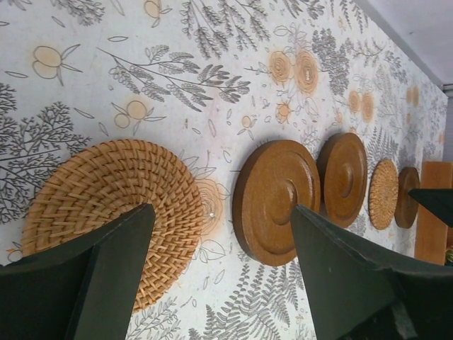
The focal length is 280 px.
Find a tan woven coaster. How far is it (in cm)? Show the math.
Position in the image: (383, 198)
Edges: (380, 229), (387, 159)
Span in the image = √((387 − 380)² + (229 − 159)²) = 70 px
Physical span ≈ 10.4 cm
Depth = focal length × physical span ÷ span in the image = 280 × 10.4 ÷ 70 = 41.6 cm
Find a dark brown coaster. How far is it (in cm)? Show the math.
Position in the image: (408, 180)
Edges: (404, 228), (411, 167)
Span in the image = √((411 − 404)² + (228 − 167)²) = 61 px
Physical span ≈ 10.7 cm
Depth = focal length × physical span ÷ span in the image = 280 × 10.7 ÷ 61 = 49.1 cm
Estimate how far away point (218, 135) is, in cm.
19.8
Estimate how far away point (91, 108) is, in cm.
14.1
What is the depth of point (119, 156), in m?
0.146
